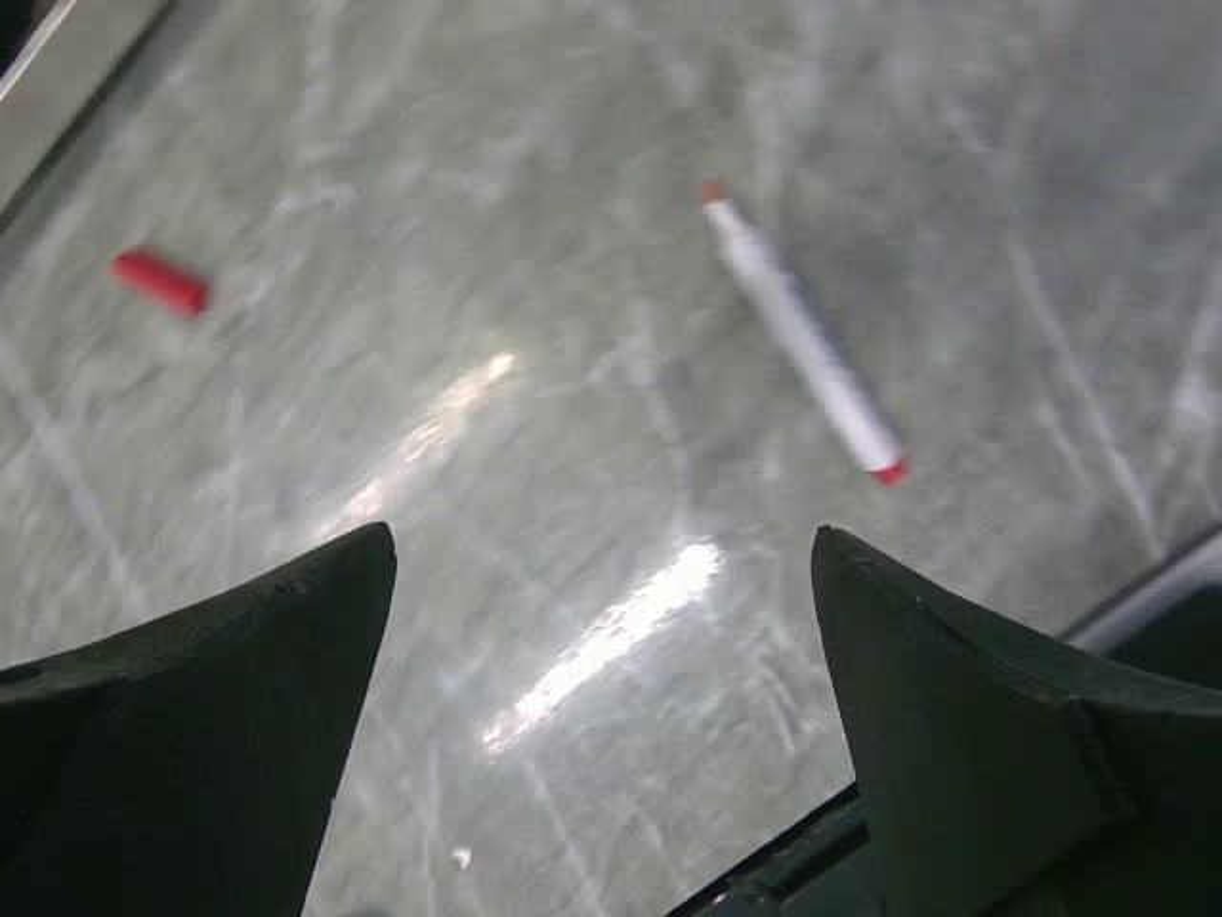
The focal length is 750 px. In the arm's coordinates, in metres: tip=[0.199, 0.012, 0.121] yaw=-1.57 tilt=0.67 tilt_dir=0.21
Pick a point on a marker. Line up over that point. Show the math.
Marker: pixel (774, 291)
Going straight down, the gripper lands at: (666, 436)
Error right in the image ≈ 0.034 m
Error up in the image ≈ 0.049 m
Image right, in the arm's axes = (cos(yaw), sin(yaw)) = (cos(-1.57), sin(-1.57)) = (0.001, -1.000)
Image up, in the arm's axes = (-sin(yaw), cos(yaw)) = (1.000, 0.001)
Move = error right × image right + error up × image up = 0.034 × (0.001, -1.000) + 0.049 × (1.000, 0.001) = (0.049, -0.034) m
Goal = tip + move = (0.199, 0.012) + (0.049, -0.034) = (0.248, -0.022) m
Distance to move = √(0.049² + (-0.034)²) = 0.060 m
Lined up to begin with (within 0.02 m)? 0.060 ≥ 0.02, so no
